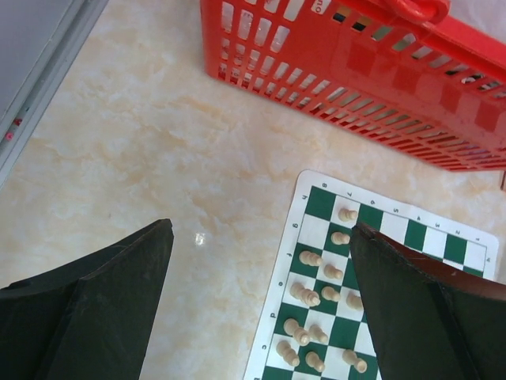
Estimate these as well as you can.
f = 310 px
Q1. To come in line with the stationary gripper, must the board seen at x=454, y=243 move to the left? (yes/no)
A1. Yes.

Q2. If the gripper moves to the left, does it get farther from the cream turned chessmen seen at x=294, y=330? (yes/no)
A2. Yes.

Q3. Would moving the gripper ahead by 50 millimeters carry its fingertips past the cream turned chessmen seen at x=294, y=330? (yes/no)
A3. Yes.

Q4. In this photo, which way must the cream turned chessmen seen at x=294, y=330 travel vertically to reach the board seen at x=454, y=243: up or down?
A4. Up.

